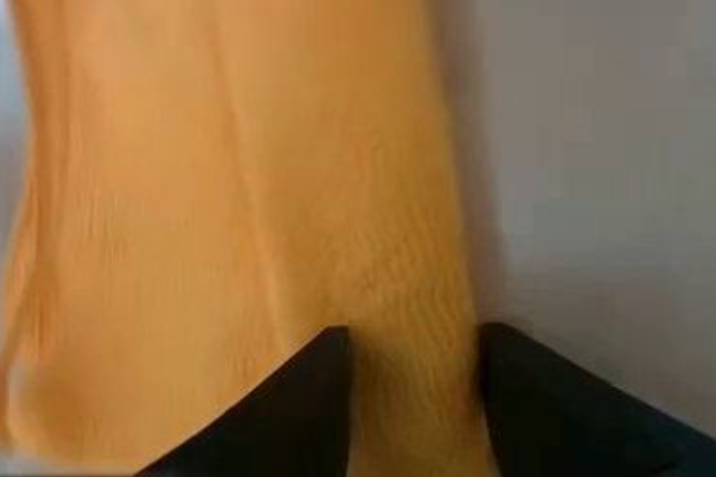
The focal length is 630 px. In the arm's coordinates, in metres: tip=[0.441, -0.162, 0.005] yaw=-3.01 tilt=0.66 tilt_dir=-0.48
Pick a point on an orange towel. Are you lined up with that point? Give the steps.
Orange towel: pixel (278, 93)
Where the gripper would land if lowered straight down: (411, 353)
Error right in the image ~ -0.029 m
Error up in the image ~ 0.049 m
Image right, in the arm's axes = (cos(yaw), sin(yaw)) = (cos(-3.01), sin(-3.01)) = (-0.991, -0.131)
Image up, in the arm's axes = (-sin(yaw), cos(yaw)) = (0.131, -0.991)
Move = error right * image right + error up * image up = -0.029 * (-0.991, -0.131) + 0.049 * (0.131, -0.991) = (0.035, -0.045) m
Target = tip + move = (0.441, -0.162) + (0.035, -0.045) = (0.476, -0.207) m
Length of the move = sqrt(0.035**2 + (-0.045)**2) = 0.057 m
Lined up (within 0.02 m)? 0.057 >= 0.02, so no
